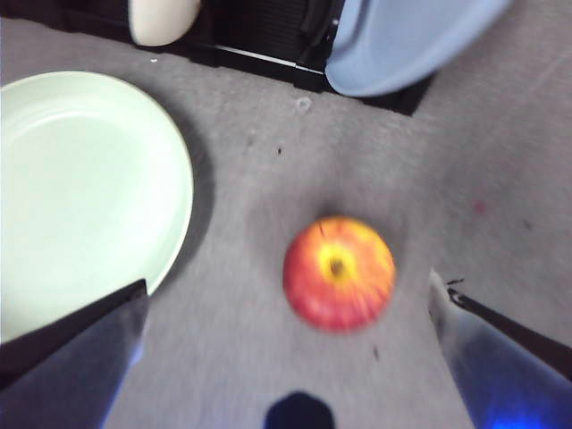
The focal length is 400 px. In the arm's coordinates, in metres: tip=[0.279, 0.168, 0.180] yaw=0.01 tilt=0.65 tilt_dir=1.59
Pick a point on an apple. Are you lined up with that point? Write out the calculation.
Apple: pixel (338, 279)
Where the gripper would land if it went straight down: (292, 308)
Offset right in the picture ~ 0.027 m
Offset up in the picture ~ 0.017 m
Picture right, in the arm's axes = (cos(yaw), sin(yaw)) = (cos(0.01), sin(0.01)) = (1.000, 0.010)
Picture up, in the arm's axes = (-sin(yaw), cos(yaw)) = (-0.010, 1.000)
Move = offset right * picture right + offset up * picture up = 0.027 * (1.000, 0.010) + 0.017 * (-0.010, 1.000) = (0.027, 0.017) m
Target = tip + move = (0.279, 0.168) + (0.027, 0.017) = (0.306, 0.185) m
Length of the move = sqrt(0.027**2 + 0.017**2) = 0.032 m
Lined up (within 0.02 m)? 0.032 >= 0.02, so no
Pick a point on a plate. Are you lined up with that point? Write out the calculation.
Plate: pixel (98, 174)
Where the gripper would land if it went straight down: (292, 308)
Offset right in the picture ~ -0.151 m
Offset up in the picture ~ 0.104 m
Picture right, in the arm's axes = (cos(yaw), sin(yaw)) = (cos(0.01), sin(0.01)) = (1.000, 0.010)
Picture up, in the arm's axes = (-sin(yaw), cos(yaw)) = (-0.010, 1.000)
Move = offset right * picture right + offset up * picture up = -0.151 * (1.000, 0.010) + 0.104 * (-0.010, 1.000) = (-0.152, 0.102) m
Target = tip + move = (0.279, 0.168) + (-0.152, 0.102) = (0.127, 0.270) m
Length of the move = sqrt((-0.152)**2 + 0.102**2) = 0.183 m
Lined up (within 0.02 m)? 0.183 >= 0.02, so no
